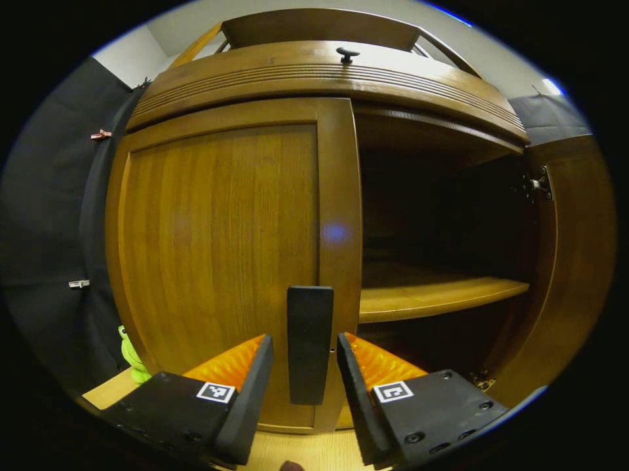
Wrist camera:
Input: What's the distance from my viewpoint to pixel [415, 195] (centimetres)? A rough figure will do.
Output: about 52 centimetres
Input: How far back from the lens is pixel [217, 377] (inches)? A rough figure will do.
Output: about 3 inches
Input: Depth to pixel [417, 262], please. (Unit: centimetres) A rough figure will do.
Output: about 39 centimetres
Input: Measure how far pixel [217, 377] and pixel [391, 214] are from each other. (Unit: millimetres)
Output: about 536 millimetres
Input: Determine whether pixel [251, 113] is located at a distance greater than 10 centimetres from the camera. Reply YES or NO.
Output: YES
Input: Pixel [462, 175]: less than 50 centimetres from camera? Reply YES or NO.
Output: YES
